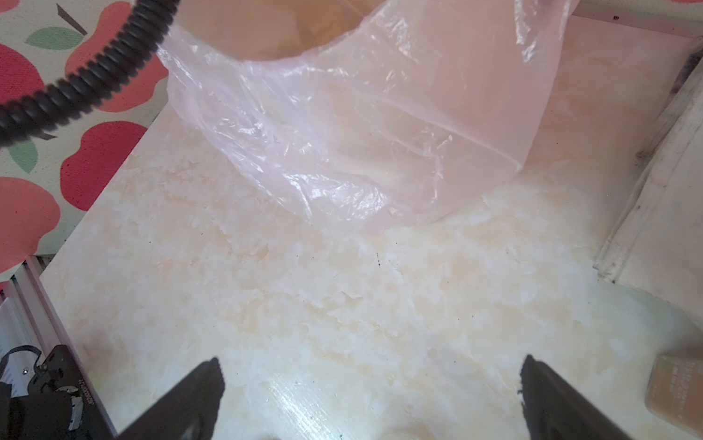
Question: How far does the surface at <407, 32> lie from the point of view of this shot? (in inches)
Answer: 4.1 inches.

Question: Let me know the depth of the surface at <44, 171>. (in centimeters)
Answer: 57.2 centimeters.

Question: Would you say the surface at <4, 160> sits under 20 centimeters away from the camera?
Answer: No.

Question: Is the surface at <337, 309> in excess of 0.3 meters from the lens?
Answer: Yes.

